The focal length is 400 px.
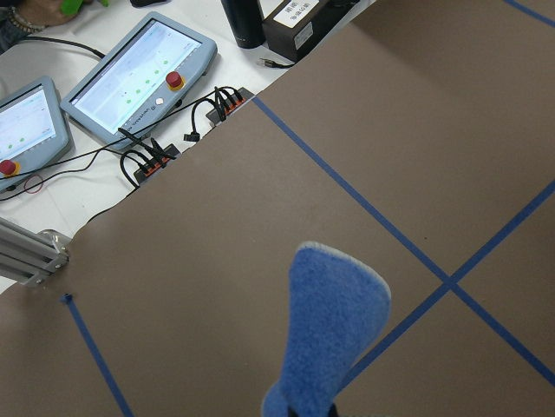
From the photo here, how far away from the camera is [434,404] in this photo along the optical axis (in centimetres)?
42.8

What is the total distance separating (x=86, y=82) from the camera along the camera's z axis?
0.852 metres

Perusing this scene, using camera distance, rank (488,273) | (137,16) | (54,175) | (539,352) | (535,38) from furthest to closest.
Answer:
(137,16) > (54,175) > (535,38) > (488,273) > (539,352)

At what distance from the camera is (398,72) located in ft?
2.004

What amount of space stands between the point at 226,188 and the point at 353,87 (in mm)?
248

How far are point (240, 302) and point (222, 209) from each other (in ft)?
0.450

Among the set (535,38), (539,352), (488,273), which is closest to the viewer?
(539,352)

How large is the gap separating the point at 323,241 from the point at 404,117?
0.217m

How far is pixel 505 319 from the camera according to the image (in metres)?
0.446

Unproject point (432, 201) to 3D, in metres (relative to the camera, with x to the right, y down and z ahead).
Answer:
(0.199, -0.008, 0.518)

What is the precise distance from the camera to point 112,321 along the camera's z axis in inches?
21.28

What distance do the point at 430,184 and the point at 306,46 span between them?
0.401 metres

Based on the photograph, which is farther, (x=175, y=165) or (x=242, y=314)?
(x=175, y=165)

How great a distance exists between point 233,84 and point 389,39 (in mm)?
314

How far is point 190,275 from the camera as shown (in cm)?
54.4

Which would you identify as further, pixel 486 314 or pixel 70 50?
pixel 70 50

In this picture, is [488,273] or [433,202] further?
[433,202]

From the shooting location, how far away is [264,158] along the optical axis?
0.596 meters

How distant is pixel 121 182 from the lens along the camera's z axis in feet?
2.508

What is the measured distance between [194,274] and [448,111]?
0.421 metres

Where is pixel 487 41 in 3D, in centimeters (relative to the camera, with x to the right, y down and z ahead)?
(31.4, -24.9, 60.1)

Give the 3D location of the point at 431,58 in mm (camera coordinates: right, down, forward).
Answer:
(232, -226, 609)

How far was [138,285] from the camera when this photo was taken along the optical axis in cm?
55.4
